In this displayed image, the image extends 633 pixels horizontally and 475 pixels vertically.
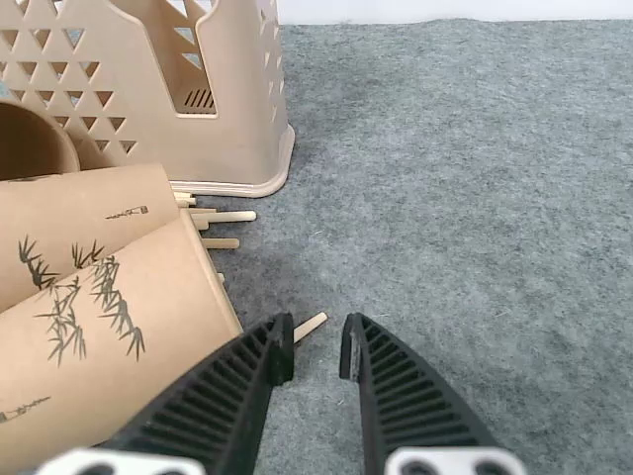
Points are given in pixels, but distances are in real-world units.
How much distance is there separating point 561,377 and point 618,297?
0.06 meters

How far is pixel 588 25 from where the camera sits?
0.39 meters

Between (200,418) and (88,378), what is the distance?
70 millimetres

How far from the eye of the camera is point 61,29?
19.6cm

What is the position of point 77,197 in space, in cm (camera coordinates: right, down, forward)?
(-9.9, -1.6, 17.8)

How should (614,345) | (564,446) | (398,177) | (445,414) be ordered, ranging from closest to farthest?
1. (445,414)
2. (564,446)
3. (614,345)
4. (398,177)

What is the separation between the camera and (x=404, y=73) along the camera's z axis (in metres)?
0.35

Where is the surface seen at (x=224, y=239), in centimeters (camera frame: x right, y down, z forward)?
(-5.7, 0.1, 24.5)

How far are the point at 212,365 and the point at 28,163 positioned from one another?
8.28 inches

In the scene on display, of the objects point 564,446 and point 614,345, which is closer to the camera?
point 564,446

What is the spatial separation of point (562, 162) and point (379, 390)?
24.2cm

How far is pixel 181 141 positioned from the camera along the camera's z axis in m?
0.24

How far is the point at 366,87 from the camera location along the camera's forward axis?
34.1cm

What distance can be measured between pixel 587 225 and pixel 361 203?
0.13 metres

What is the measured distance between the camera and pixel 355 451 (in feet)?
0.59

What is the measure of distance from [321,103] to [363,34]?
10.8 centimetres

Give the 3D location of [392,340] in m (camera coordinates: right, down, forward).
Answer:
(0.016, 0.026, 0.114)

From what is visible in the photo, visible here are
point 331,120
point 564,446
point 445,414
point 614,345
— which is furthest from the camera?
point 331,120

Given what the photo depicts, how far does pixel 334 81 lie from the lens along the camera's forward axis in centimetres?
34.8

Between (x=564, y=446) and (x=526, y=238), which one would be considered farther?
(x=526, y=238)

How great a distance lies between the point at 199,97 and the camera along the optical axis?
27.6cm

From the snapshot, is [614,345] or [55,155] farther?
[55,155]

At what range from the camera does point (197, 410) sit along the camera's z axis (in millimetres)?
87
